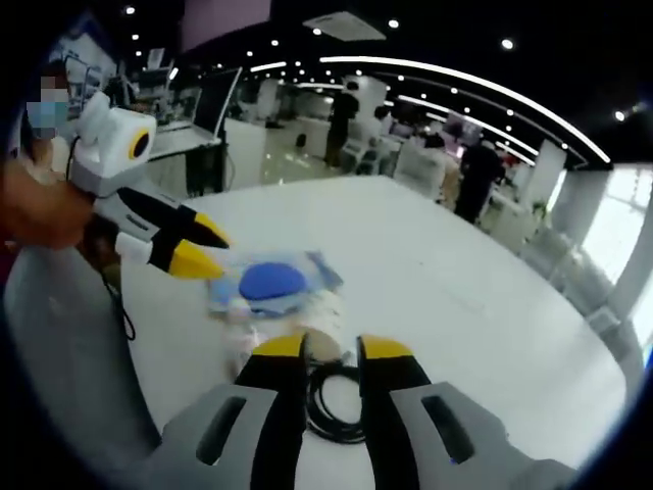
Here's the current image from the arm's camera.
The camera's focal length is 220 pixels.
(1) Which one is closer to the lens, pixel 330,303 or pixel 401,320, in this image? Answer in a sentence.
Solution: Pixel 330,303 is nearer.
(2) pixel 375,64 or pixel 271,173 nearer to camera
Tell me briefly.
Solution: Should be pixel 271,173.
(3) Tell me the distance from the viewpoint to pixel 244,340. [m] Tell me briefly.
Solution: Roughly 0.21 metres from the viewpoint.
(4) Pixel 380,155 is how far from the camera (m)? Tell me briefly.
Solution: Approximately 3.18 metres.
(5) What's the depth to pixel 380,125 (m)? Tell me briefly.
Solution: Roughly 2.69 metres from the viewpoint.
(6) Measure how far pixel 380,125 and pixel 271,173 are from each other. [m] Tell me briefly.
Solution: About 1.74 metres apart.
